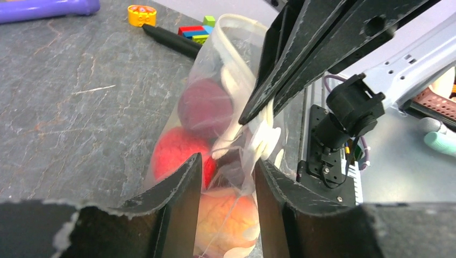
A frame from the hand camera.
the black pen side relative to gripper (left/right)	Left
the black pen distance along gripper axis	39.4 cm
